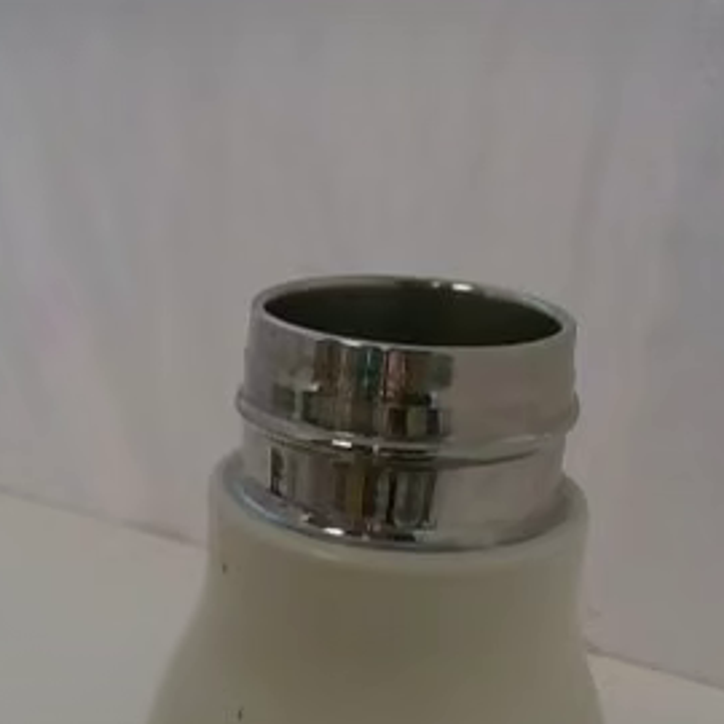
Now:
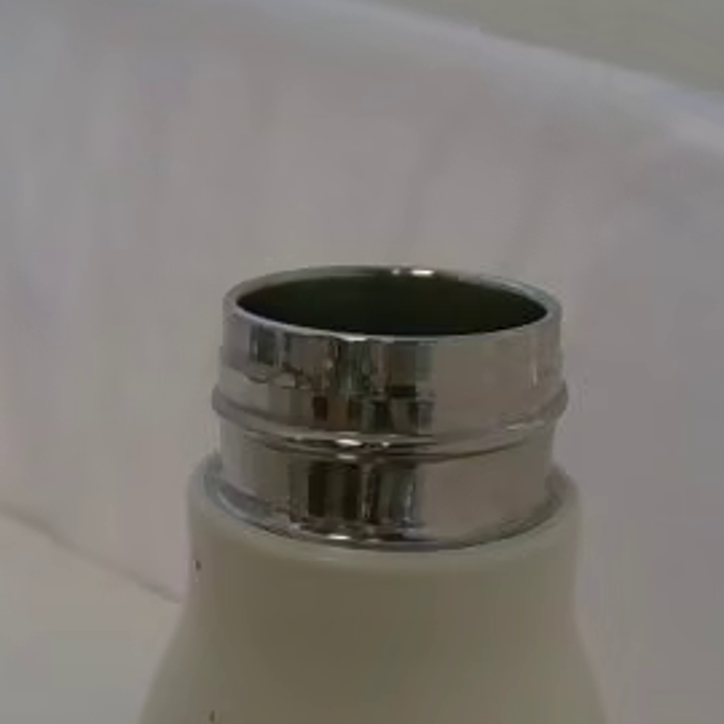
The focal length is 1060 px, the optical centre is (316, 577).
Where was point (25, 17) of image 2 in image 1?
[61, 30]
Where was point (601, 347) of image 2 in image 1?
[710, 218]
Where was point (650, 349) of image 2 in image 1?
out of view
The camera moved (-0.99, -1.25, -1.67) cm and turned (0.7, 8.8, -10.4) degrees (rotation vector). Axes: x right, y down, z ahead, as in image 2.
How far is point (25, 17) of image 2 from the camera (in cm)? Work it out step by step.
Same point in image 1: (61, 30)
Lens distortion: small
With the camera's turn undone = (61, 30) rotated by (-0.7, -8.8, 10.4) degrees = (-8, -30)
Disparity in y = -30 − 17 = -47 px
Pixels from centre = -30 − 577 = -607 px
Depth = (focal length × move down − pixels from centre × move ahead) / disparity = (1060 × (-1.25) − (-607) × (-1.67)) / (-47) = (-1325 − 1013.69) / (-47) = -2338.69 / (-47) = 49.8 cm
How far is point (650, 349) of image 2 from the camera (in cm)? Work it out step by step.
Same point in image 1: out of view, so can't triangulate
Depth by eye ≈ 42.2 cm
